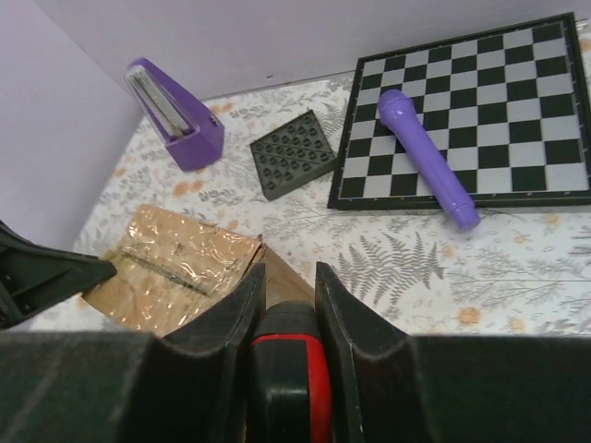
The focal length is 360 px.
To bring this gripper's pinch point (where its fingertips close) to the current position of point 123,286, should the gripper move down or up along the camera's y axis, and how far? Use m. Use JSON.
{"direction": "down", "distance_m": 0.036}

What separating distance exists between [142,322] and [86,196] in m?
0.666

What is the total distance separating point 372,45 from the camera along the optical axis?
0.641m

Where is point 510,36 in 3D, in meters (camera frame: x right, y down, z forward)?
(0.318, -0.280, 0.531)

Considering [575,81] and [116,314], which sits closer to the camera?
[116,314]

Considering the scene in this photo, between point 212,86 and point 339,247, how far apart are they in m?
0.540

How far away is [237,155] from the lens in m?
0.686

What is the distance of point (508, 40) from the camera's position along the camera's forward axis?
0.529m

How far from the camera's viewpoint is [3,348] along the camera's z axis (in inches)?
1.32

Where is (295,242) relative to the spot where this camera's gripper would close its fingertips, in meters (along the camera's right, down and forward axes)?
(0.000, 0.005, 0.386)

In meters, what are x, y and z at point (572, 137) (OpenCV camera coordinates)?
(0.323, -0.103, 0.419)

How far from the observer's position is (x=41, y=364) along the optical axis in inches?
1.27

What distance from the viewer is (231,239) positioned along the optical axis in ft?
0.949

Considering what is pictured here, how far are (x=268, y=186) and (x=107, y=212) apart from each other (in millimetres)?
409

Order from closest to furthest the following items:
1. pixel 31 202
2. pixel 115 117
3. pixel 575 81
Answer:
1. pixel 575 81
2. pixel 31 202
3. pixel 115 117

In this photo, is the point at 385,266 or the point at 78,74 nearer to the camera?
the point at 385,266

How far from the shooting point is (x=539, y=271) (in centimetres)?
38.5

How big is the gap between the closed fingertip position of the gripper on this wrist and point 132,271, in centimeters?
23.4

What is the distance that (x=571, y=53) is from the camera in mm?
475

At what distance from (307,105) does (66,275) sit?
1.626 ft

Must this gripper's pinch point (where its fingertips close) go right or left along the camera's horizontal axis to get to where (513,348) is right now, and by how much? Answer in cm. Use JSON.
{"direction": "right", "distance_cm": 2.2}

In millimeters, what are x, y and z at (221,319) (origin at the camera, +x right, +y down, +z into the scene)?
(-18, 23, 88)

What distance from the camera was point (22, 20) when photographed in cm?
71.5

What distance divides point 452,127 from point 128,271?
1.435 feet

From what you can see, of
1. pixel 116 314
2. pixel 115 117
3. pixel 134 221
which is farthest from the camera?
pixel 115 117

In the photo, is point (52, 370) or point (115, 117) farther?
point (115, 117)

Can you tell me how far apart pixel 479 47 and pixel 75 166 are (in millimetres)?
831
